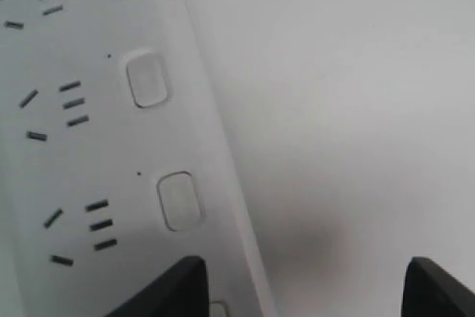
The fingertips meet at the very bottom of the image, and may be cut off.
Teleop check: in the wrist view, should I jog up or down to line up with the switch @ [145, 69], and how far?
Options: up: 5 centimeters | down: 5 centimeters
up: 5 centimeters
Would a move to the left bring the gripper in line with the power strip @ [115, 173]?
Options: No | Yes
Yes
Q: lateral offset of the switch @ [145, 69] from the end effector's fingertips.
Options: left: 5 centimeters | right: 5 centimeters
left: 5 centimeters
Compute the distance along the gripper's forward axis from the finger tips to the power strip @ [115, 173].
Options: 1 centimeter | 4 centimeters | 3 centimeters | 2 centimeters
4 centimeters
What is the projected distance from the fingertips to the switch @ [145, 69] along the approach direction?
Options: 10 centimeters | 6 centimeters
6 centimeters
